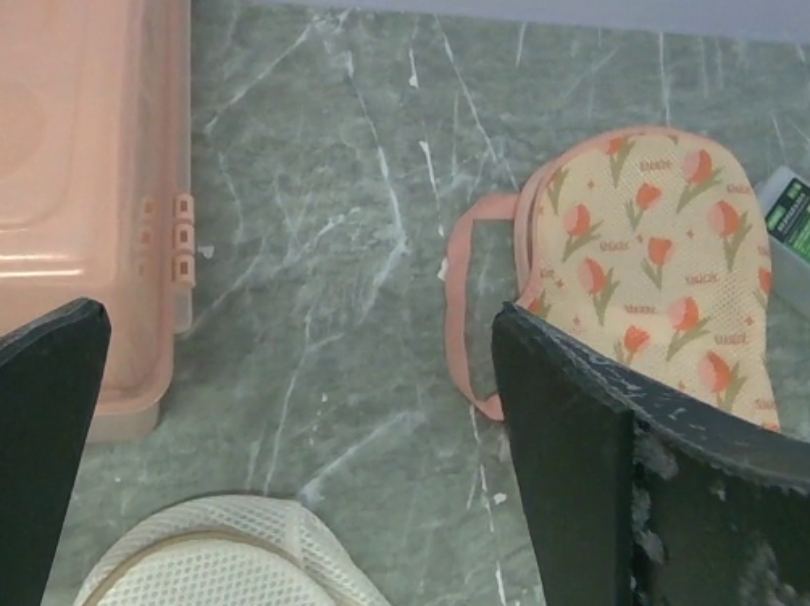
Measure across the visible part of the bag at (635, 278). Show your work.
Actual span ≈ 23.2 cm
Opposite edges: (444, 278), (770, 278)
Span in the image = 770 - 444 = 326 px
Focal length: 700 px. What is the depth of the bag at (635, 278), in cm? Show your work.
Depth = focal length * actual span / span in the image = 700 * 23.2 / 326 = 49.8 cm
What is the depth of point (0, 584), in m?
0.101
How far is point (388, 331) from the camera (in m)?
0.491
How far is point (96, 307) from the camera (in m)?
0.145
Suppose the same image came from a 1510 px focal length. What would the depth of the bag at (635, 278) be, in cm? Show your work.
Depth = focal length * actual span / span in the image = 1510 * 23.2 / 326 = 107.5 cm
